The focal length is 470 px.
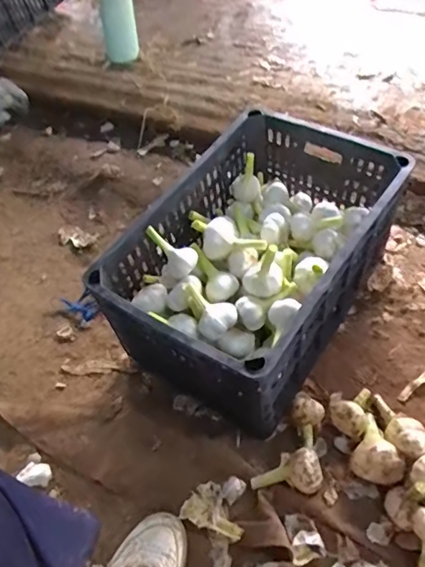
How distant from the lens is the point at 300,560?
591mm

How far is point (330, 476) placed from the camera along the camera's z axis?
0.660m

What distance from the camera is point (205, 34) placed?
4.477ft

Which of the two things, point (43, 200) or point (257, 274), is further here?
point (43, 200)

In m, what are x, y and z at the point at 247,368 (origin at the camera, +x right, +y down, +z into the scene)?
(0.041, 0.099, 0.542)

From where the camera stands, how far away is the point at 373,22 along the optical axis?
1.436 metres

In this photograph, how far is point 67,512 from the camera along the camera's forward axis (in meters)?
0.470

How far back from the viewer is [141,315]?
61.4 centimetres

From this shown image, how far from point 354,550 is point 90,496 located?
381mm

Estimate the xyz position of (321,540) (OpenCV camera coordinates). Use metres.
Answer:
(0.143, 0.337, 0.609)

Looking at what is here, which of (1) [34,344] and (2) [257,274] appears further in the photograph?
(1) [34,344]

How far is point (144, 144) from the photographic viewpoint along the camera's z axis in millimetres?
1137

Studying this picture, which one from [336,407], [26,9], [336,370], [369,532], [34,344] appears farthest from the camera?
[26,9]

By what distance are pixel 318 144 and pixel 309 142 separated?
0.63 inches

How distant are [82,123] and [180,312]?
762mm

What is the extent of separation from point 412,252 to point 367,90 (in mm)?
468

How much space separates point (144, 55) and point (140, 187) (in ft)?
1.624

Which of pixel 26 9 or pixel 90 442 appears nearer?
pixel 90 442

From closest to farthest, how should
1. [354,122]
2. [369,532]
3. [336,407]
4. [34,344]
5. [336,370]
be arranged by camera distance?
[369,532], [336,407], [336,370], [34,344], [354,122]

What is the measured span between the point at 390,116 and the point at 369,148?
37.2 cm

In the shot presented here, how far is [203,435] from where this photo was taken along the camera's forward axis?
73.5 cm

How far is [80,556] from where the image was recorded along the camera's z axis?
1.530 feet

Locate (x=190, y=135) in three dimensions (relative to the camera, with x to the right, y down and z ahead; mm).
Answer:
(-52, -357, 1134)
